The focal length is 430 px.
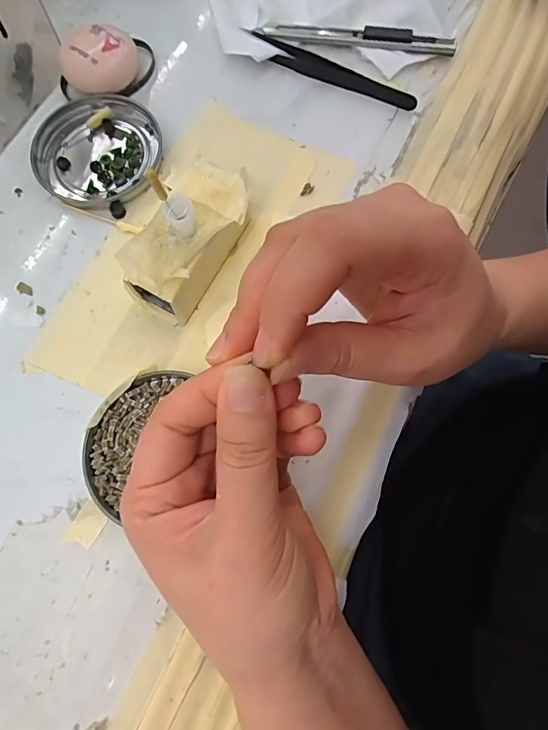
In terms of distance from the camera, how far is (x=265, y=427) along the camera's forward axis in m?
0.14

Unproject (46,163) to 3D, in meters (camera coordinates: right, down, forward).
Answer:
(-0.146, -0.129, 0.277)

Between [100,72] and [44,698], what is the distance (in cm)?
34.4

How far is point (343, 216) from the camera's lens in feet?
0.39

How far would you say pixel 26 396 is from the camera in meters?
0.24

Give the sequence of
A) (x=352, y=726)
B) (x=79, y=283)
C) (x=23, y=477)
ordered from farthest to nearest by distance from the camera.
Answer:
(x=79, y=283)
(x=23, y=477)
(x=352, y=726)

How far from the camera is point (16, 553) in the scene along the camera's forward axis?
21.6 centimetres

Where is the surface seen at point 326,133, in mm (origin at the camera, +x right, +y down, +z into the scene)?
(34, -148, 277)

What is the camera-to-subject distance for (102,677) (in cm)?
20.1

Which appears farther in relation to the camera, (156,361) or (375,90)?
(375,90)

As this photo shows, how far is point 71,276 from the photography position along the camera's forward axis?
256 mm

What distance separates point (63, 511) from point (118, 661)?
0.247 ft

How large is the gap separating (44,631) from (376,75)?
1.239 ft

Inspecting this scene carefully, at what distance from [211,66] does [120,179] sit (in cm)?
10.4

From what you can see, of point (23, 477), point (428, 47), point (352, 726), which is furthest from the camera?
point (428, 47)

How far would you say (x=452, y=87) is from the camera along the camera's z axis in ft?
0.91

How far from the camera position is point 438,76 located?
285mm

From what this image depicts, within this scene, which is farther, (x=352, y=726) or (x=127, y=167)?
(x=127, y=167)

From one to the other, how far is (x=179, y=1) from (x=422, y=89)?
0.18 metres

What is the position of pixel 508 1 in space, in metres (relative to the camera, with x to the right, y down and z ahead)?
(0.159, -0.247, 0.293)

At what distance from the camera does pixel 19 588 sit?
0.21 metres

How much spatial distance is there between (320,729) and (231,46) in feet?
1.22

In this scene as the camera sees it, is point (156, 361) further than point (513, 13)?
No
